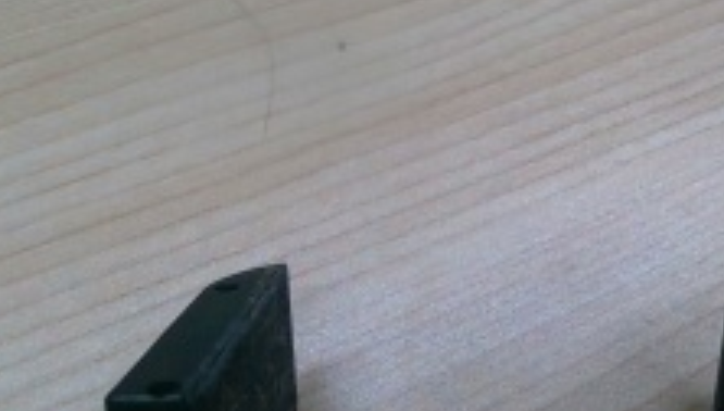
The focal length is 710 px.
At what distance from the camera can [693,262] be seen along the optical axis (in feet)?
0.458

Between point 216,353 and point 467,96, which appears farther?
point 467,96

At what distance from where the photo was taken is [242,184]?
0.157m

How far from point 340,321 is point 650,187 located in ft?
0.241

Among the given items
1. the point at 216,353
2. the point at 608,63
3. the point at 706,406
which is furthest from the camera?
the point at 608,63

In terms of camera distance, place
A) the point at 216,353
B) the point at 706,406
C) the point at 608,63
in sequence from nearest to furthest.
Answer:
1. the point at 216,353
2. the point at 706,406
3. the point at 608,63

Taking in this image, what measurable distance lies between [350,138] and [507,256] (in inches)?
1.76

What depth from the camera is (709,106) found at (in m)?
0.162

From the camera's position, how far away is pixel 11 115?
163 mm

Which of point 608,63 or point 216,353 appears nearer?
point 216,353

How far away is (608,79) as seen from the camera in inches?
6.61

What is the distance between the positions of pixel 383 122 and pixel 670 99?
0.068 metres

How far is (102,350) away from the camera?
0.132 m

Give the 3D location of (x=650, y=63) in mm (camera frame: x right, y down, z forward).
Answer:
(71, -35, 170)

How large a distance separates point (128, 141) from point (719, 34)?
0.472ft

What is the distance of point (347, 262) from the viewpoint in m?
0.145

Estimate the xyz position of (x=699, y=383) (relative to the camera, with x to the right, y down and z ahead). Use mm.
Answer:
(64, 33, 125)

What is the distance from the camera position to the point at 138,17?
0.611 ft

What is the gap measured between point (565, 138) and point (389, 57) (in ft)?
0.153

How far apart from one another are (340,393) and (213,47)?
9.5 centimetres

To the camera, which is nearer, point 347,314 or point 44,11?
point 347,314

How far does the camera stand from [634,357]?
0.128 meters

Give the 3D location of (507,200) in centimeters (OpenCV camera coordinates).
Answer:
(3.1, -0.1, 15.0)
